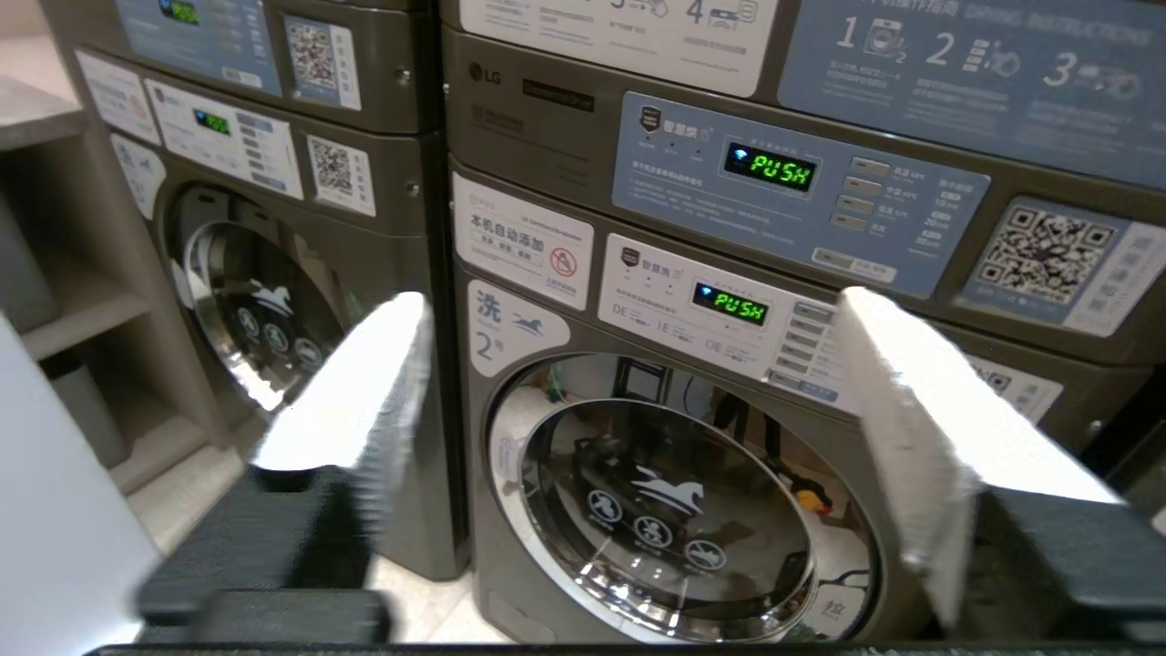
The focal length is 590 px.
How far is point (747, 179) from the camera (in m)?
0.486
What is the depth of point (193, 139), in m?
0.840
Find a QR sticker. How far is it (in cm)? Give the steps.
Pixel: (1046, 249)
Edge pixels: (1034, 296), (1057, 213)
Span in pixels = sqrt((1057 - 1034)^2 + (296 - 213)^2) = 86 px
Physical span ≈ 6.3 cm
Distance from the camera = focal length * physical span / span in pixels = 590 * 6.3 / 86 = 43.2 cm
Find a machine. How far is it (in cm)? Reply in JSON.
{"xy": [293, 206], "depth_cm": 81.7}
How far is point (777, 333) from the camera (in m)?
0.549
